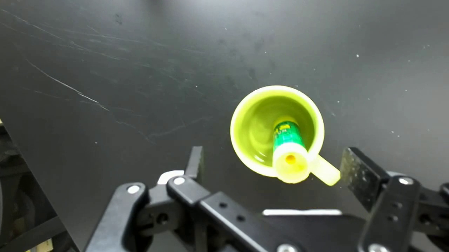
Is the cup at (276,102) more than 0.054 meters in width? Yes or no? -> yes
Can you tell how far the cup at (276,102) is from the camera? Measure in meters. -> 0.287
